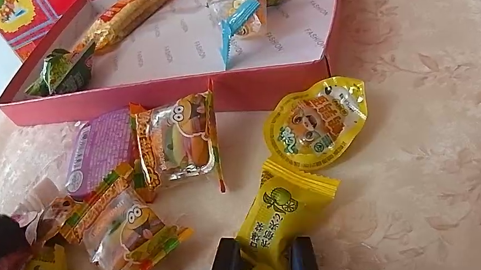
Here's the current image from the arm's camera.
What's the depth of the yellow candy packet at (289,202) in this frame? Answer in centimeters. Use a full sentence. The estimated depth of the yellow candy packet at (289,202) from the camera is 11.5 centimeters.
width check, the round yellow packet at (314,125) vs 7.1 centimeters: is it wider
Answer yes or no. no
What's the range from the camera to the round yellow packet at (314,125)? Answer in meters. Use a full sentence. From the lens, the round yellow packet at (314,125) is about 0.141 meters away.
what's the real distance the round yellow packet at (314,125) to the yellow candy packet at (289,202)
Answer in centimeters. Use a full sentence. The estimated distance from the yellow candy packet at (289,202) to the round yellow packet at (314,125) is 4.1 centimeters.
